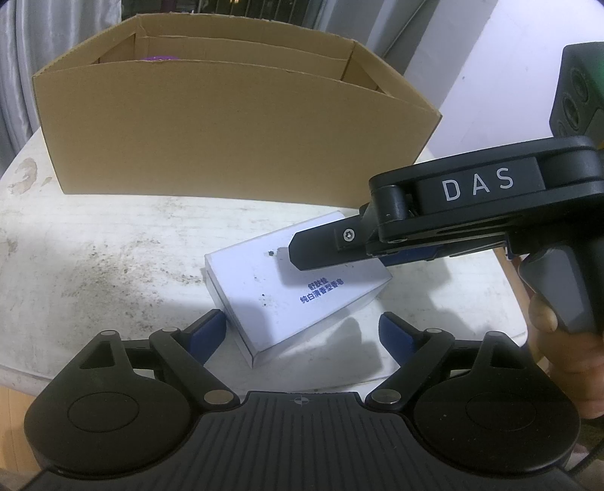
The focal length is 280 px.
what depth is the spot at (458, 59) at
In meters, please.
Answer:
0.689 meters
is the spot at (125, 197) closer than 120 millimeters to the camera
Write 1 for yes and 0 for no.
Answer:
0
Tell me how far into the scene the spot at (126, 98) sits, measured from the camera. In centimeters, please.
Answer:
13.5 centimeters
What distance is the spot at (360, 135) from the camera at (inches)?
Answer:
7.2 inches
